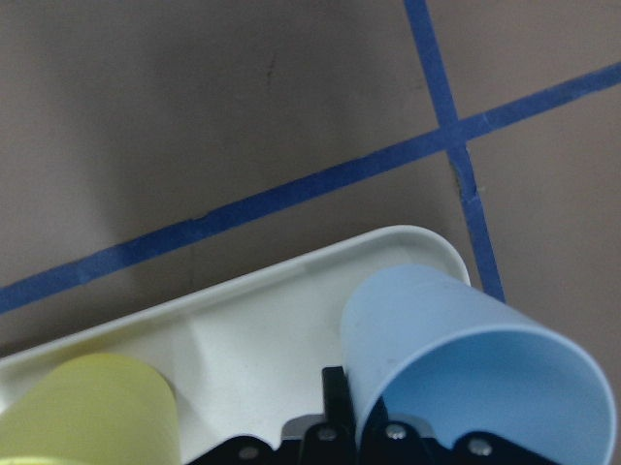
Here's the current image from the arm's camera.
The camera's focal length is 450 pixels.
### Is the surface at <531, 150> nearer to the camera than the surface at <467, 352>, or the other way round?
The surface at <467, 352>

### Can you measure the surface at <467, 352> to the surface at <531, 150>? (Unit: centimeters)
10.5cm

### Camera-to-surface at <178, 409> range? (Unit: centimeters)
19.9cm

